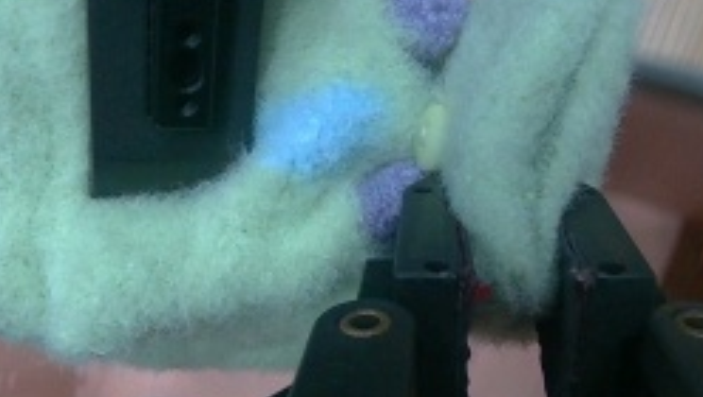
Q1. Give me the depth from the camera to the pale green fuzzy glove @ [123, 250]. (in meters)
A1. 0.10 m

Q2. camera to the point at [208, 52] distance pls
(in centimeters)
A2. 9 cm

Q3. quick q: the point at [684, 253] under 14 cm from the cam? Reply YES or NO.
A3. NO

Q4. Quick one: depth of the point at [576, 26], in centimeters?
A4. 8 cm

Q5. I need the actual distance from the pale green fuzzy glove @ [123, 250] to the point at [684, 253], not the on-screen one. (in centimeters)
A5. 18 cm

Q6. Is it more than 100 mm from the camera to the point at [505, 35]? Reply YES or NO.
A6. NO

